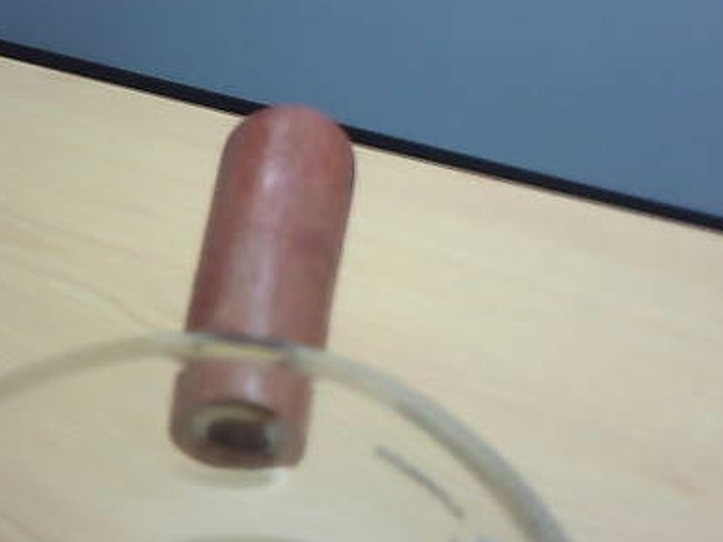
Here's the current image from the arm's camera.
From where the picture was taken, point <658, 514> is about 0.4 metres away.
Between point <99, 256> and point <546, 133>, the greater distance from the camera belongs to point <546, 133>.
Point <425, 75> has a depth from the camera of 1.8 metres.
